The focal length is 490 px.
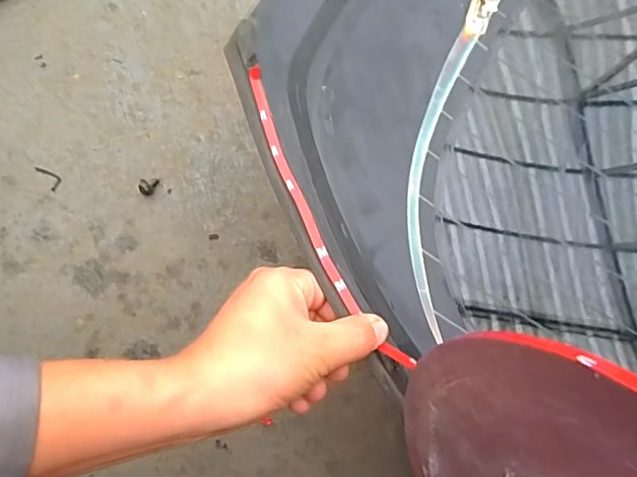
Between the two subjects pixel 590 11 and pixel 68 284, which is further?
pixel 68 284

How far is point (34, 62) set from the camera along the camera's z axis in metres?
0.530

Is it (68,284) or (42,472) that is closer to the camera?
(42,472)

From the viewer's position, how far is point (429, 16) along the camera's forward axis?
33.5 centimetres

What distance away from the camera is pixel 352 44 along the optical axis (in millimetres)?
313

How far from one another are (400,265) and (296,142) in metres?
0.098

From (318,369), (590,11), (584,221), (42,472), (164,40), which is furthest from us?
(164,40)

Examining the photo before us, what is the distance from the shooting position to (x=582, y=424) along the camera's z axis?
0.643 feet

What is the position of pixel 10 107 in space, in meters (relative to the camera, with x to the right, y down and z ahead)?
(-0.363, -0.155, 0.516)

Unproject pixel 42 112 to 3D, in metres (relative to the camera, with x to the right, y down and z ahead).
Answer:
(-0.325, -0.149, 0.522)

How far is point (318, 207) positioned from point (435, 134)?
0.307 ft

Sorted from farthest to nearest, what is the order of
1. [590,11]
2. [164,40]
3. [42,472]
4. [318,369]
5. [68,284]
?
[164,40], [68,284], [590,11], [318,369], [42,472]

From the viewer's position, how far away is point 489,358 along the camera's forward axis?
0.221 m

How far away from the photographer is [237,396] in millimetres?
236

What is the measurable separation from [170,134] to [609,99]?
0.408 meters

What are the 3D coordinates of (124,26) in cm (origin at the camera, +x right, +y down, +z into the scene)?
(-23.9, -26.2, 56.0)

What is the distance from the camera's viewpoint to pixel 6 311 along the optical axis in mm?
479

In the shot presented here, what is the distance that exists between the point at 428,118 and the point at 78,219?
1.272 feet

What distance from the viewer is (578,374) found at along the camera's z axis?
18.7cm

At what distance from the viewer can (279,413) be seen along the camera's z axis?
524 millimetres

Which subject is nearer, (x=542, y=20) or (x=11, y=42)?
(x=542, y=20)

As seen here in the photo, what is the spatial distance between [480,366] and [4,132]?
21.38 inches
